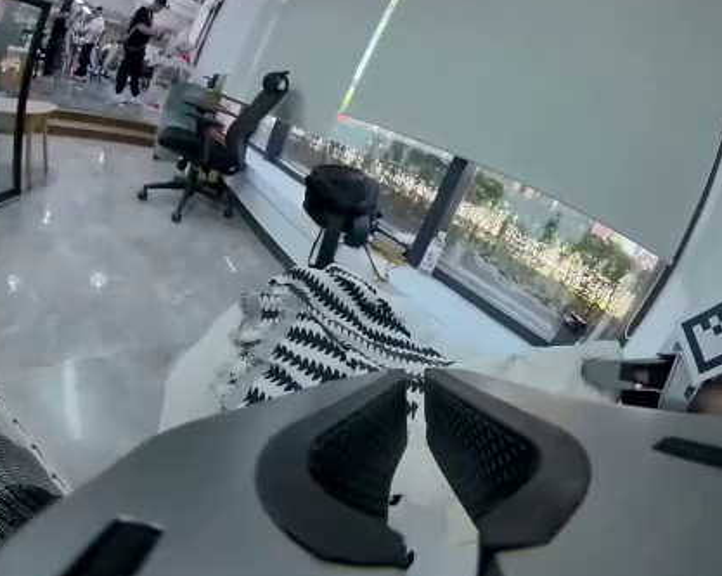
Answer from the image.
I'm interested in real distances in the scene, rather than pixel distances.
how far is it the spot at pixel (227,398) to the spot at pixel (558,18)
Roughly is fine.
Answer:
162 centimeters
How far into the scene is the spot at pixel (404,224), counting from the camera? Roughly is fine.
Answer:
133 centimeters
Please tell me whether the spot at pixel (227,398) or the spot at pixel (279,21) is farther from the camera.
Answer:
the spot at pixel (279,21)
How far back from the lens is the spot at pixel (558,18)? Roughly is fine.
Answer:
50 centimeters
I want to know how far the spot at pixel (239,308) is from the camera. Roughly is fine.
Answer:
70 centimeters
